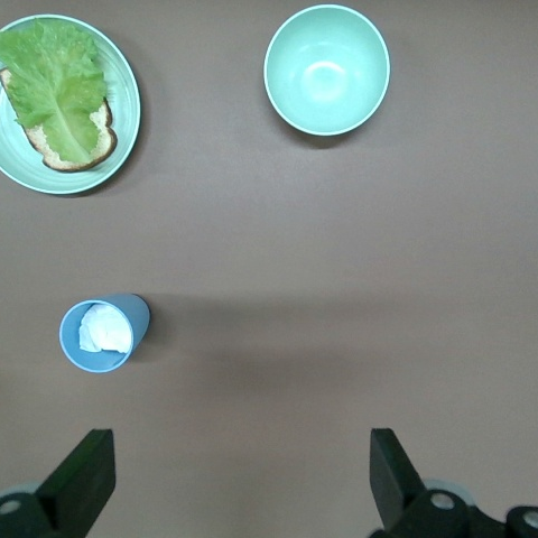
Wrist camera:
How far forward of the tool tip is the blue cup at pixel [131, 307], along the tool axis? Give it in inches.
13.1 inches.

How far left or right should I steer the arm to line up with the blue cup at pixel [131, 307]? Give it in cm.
15.0 centimetres left.

